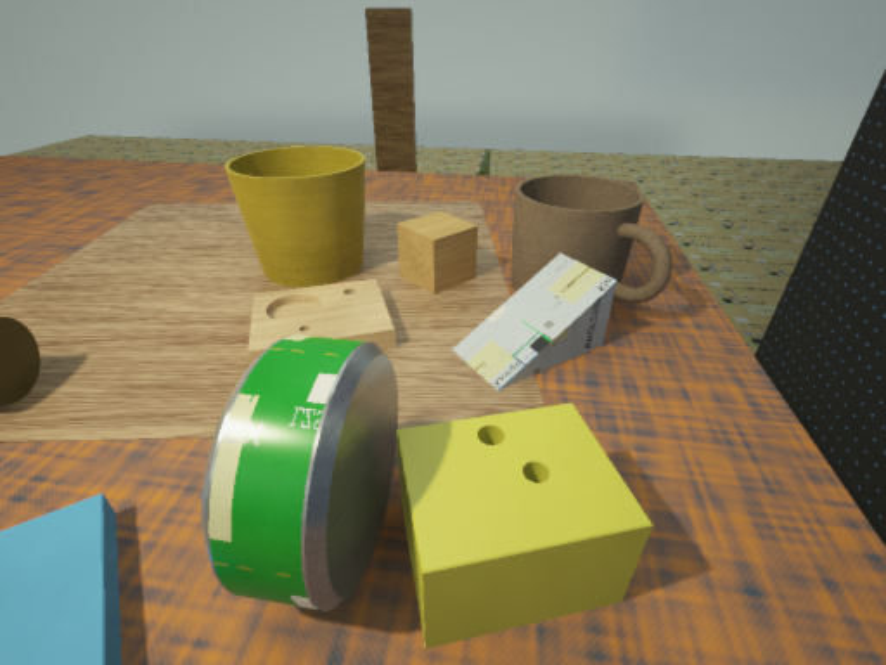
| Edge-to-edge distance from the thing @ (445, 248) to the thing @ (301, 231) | 0.03 meters |
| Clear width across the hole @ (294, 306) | 0.04 meters |
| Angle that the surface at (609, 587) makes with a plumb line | 0 deg |
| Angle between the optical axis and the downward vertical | 57 deg |
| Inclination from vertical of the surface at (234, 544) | 17 deg |
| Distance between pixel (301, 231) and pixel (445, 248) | 0.10 meters |
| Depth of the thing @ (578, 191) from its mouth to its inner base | 0.07 meters |
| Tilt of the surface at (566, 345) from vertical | 0 deg |
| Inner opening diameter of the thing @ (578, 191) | 0.08 meters |
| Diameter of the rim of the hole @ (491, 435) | 0.01 meters |
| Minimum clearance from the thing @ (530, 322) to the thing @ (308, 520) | 0.08 meters |
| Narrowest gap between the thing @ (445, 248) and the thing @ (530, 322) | 0.07 meters |
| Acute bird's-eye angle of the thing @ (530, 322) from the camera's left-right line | 32 deg |
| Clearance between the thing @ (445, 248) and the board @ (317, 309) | 0.03 meters |
